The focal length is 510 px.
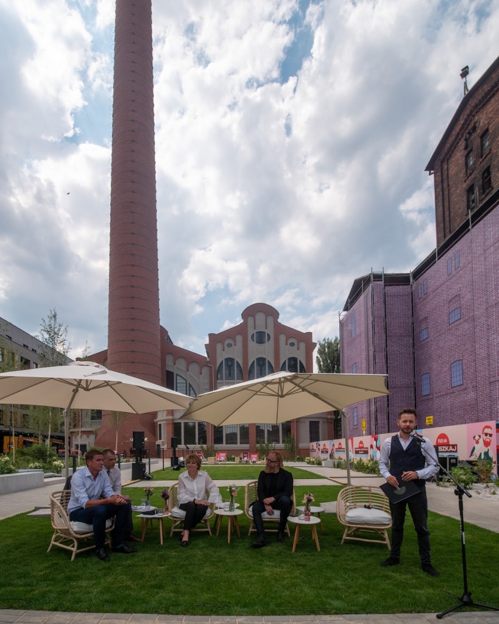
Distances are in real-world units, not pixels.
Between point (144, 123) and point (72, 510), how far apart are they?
41.6 metres

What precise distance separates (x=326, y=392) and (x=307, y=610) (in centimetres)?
438

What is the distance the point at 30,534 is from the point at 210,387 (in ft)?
120

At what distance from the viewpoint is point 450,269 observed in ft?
84.3

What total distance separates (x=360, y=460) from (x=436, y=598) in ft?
64.7

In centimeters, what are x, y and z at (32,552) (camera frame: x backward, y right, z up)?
(-646, -273, -302)

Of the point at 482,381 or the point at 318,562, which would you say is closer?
the point at 318,562

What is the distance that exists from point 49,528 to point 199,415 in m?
2.95

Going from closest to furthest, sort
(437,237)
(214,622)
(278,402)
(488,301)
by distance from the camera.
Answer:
(214,622)
(278,402)
(488,301)
(437,237)

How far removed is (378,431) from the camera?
95.6 feet

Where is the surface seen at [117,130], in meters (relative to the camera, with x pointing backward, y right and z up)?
(-42.88, -11.04, 15.19)

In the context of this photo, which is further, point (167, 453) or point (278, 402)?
point (167, 453)

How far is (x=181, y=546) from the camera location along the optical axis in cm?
681

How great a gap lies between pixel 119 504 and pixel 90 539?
881 millimetres

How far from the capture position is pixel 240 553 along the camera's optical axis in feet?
20.9

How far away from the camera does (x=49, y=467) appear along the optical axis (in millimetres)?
20516

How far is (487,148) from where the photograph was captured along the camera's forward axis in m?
28.5

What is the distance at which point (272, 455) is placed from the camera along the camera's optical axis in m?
7.64

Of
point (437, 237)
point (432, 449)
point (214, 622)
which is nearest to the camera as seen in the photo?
point (214, 622)

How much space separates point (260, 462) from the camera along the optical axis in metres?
34.0

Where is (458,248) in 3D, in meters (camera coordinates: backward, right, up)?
(-24.72, 10.06, 3.07)

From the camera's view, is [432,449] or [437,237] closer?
[432,449]

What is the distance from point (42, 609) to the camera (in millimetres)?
4242
